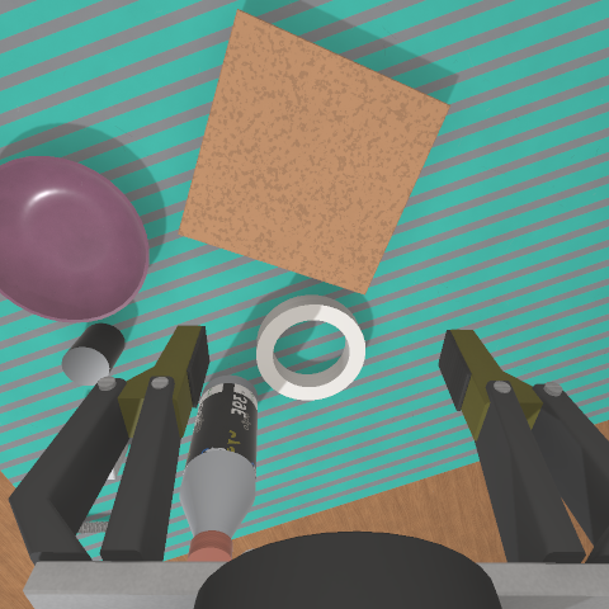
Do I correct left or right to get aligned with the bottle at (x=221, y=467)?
left
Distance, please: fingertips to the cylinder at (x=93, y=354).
approximately 29.3 centimeters
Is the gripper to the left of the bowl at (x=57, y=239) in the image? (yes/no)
no
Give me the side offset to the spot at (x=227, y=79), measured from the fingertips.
left by 6.3 centimeters
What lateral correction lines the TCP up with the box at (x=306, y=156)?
left by 0.5 centimeters
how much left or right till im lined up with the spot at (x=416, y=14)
right by 8.1 centimeters
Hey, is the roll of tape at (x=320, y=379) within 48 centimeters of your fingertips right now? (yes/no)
yes
